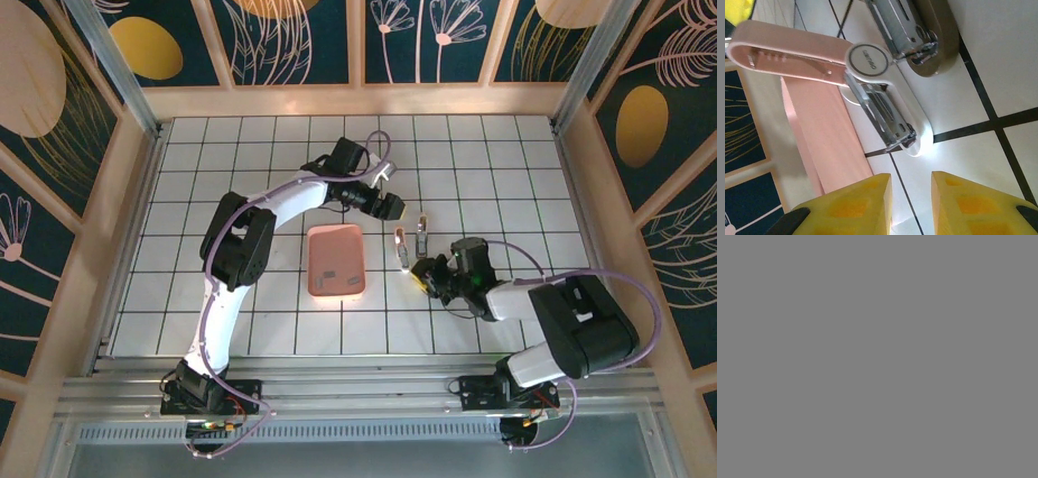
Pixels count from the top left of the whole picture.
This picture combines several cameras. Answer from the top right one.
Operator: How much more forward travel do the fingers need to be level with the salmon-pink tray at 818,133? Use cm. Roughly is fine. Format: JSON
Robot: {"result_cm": 9}
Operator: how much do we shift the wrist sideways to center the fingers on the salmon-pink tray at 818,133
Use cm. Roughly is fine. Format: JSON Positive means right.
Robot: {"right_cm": -8}
